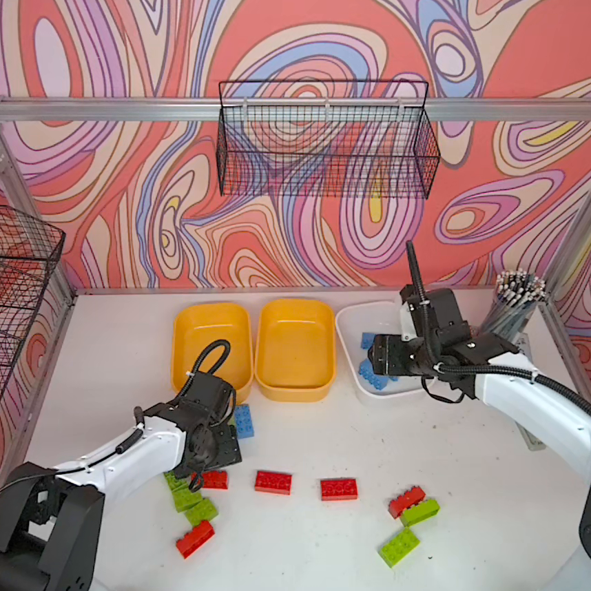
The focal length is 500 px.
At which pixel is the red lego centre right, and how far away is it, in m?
(331, 490), 0.901 m
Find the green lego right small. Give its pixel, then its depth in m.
(425, 510), 0.867 m
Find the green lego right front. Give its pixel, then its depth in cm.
(398, 548), 83.4 cm
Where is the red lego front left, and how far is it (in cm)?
(193, 541), 82.4 cm
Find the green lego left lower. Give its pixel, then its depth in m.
(204, 511), 0.869 m
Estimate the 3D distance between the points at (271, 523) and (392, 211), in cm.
71.4
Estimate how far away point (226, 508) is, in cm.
89.9
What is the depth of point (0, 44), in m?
0.858
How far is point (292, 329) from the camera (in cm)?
115.1
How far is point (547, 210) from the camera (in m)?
1.132
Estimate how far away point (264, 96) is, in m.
0.944
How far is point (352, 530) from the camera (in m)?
0.865
